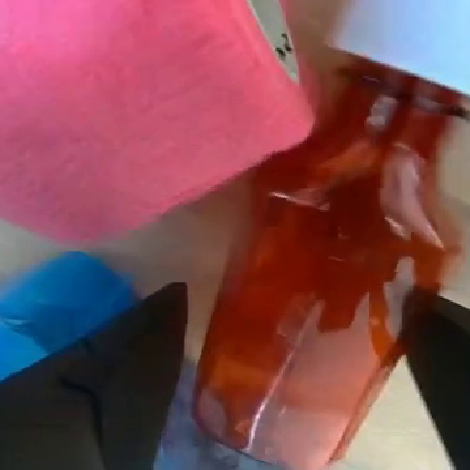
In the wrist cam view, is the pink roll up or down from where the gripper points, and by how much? Just 52 mm up.
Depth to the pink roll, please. Somewhere near 60 mm.
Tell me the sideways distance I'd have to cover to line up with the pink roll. 35 mm to the left to line up with the pink roll.
